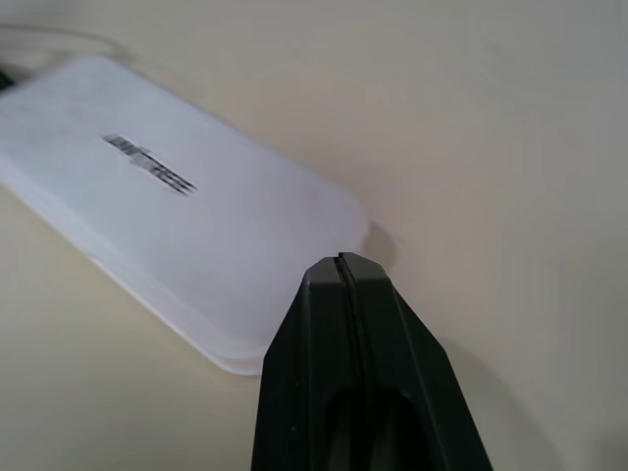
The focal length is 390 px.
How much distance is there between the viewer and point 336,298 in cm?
7.0

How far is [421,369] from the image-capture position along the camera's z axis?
0.196 ft

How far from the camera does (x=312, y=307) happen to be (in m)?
0.068

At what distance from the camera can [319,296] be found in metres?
0.070

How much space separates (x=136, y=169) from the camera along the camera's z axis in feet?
0.474

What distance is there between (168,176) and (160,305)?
0.160ft

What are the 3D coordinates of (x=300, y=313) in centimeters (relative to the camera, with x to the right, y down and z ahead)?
(-0.1, 1.4, 7.0)

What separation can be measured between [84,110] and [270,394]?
0.160m

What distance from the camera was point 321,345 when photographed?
6.1 cm

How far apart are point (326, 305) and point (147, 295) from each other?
8.1cm

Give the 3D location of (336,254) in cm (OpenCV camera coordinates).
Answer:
(0.9, 0.6, 12.4)

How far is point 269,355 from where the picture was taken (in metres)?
0.065

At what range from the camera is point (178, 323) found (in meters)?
0.120

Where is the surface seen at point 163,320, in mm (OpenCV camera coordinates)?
(-49, 29, 130)

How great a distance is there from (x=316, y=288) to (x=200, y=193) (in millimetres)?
82

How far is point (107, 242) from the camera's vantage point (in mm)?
128
